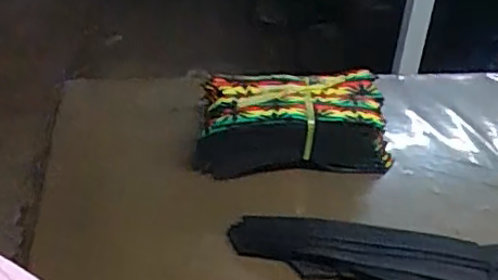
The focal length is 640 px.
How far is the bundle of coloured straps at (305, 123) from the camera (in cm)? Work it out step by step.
Opposite edges: (200, 127), (384, 121)
Actual size ≈ 19.0 cm
Size in the image = √((384 - 200)² + (127 - 121)²) = 184 px
Distance = focal length · actual size / size in the image = 640 · 19.0 / 184 = 66.1 cm
